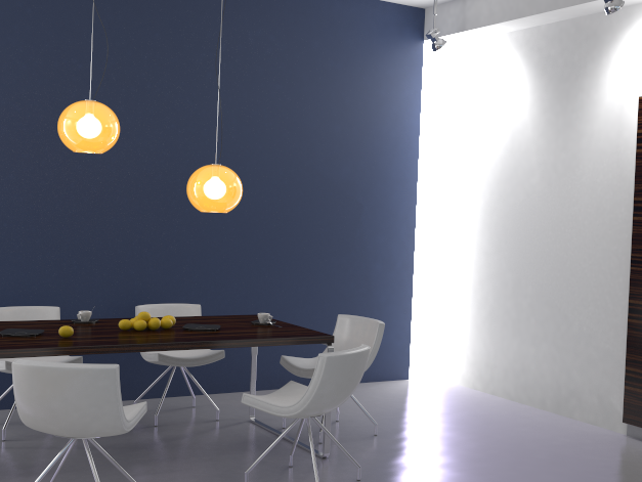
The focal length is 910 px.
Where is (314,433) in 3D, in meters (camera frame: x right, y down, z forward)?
(-0.04, 1.35, 6.41)

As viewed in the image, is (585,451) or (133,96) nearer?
(585,451)

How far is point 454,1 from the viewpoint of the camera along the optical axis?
8.09 m

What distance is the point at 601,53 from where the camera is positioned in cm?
693

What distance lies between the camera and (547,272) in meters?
7.41

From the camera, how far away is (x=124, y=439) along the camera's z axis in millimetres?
6078

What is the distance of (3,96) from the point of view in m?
6.69

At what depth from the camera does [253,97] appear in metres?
7.66

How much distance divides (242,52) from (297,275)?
1.96 m

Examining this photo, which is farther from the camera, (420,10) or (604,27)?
(420,10)

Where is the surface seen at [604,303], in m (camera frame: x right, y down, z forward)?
(2.17, 0.48, 6.86)

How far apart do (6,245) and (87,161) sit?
0.86 meters

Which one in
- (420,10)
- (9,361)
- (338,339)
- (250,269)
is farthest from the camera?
(420,10)

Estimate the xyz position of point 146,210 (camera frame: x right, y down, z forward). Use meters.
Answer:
(-1.38, -0.24, 7.26)

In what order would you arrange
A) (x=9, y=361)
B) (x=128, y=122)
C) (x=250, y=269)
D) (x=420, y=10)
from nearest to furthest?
(x=9, y=361) < (x=128, y=122) < (x=250, y=269) < (x=420, y=10)

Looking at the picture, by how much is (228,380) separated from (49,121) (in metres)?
2.55

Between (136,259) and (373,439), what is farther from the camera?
(136,259)

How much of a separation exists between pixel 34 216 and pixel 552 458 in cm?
409

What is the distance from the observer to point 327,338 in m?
5.71

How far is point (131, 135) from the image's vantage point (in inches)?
282

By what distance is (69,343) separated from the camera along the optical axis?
16.6 feet

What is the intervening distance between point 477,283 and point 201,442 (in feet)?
10.5

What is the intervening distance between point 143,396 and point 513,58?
4.21 m
